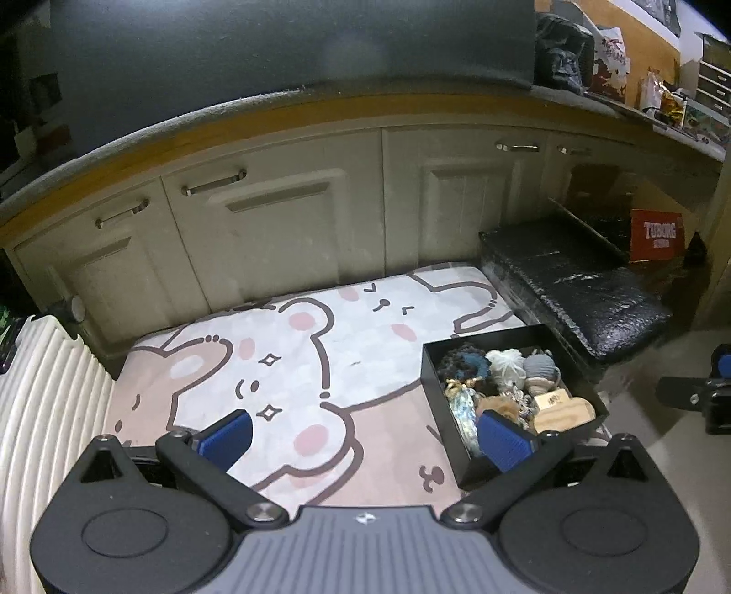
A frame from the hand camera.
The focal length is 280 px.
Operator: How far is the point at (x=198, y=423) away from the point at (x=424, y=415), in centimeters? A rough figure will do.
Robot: 32
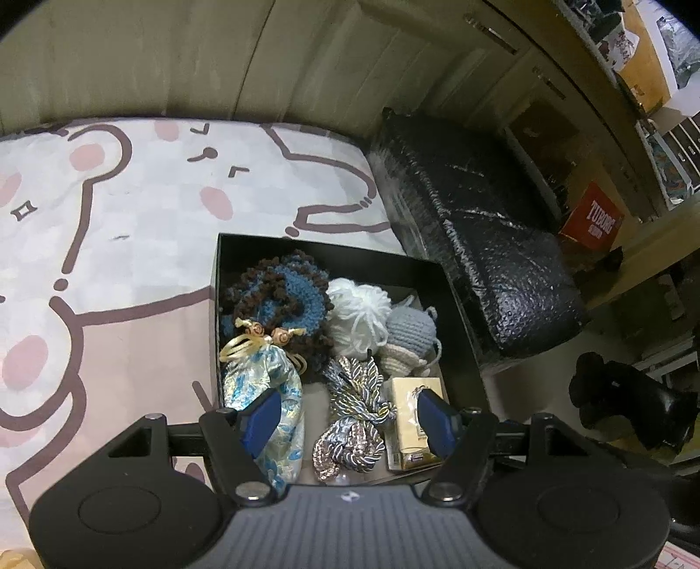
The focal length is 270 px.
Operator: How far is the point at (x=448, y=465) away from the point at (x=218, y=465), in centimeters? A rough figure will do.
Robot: 6
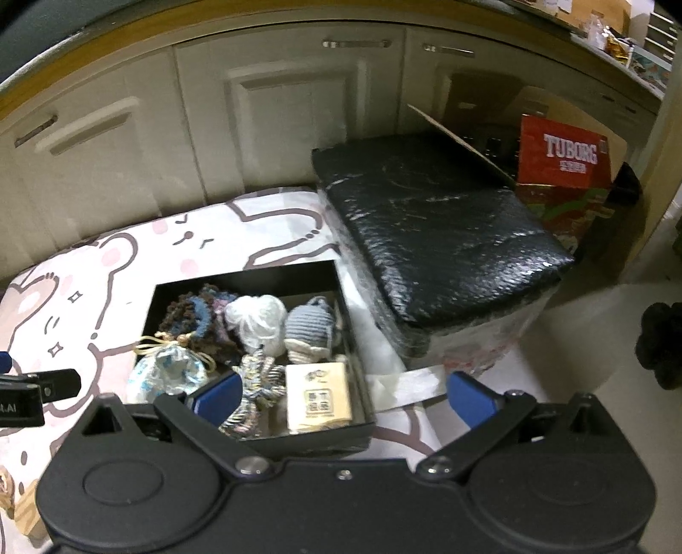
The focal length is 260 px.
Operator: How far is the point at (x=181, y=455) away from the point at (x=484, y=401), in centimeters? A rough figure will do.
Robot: 10
